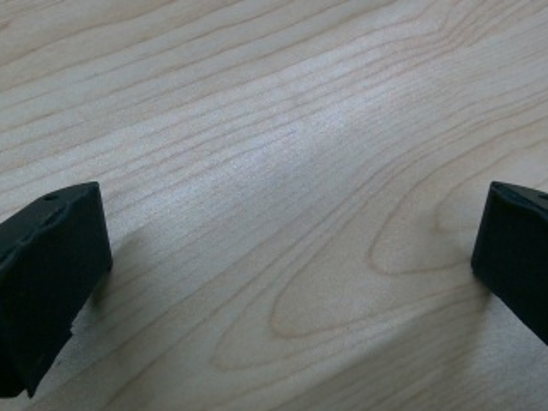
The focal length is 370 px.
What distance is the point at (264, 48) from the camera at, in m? 0.130
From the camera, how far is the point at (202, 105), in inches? 4.7
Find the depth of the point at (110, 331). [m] 0.093
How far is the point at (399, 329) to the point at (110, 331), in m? 0.074
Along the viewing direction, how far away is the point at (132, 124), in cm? 11.6
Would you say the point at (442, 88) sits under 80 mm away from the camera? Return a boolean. false
